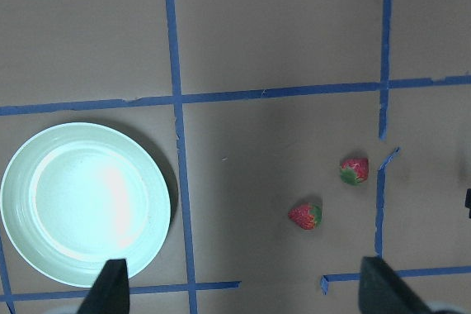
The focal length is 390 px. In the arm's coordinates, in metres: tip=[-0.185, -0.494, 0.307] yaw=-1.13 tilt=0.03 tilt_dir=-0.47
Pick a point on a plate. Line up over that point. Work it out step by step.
Plate: at (85, 200)
Spot straight below the gripper: (225, 158)
Offset right in the picture ~ -0.170 m
Offset up in the picture ~ -0.047 m
Picture right, in the arm's axes = (cos(yaw), sin(yaw)) = (cos(-1.13), sin(-1.13)) = (0.427, -0.904)
Picture up, in the arm's axes = (-sin(yaw), cos(yaw)) = (0.904, 0.427)
Move = offset right * picture right + offset up * picture up = -0.170 * (0.427, -0.904) + (-0.047) * (0.904, 0.427) = (-0.115, 0.134) m
Goal = tip + move = (-0.185, -0.494) + (-0.115, 0.134) = (-0.300, -0.360) m
Distance to move = sqrt((-0.115)**2 + 0.134**2) = 0.177 m
Lined up before the move (within 0.02 m)? 0.177 >= 0.02, so no
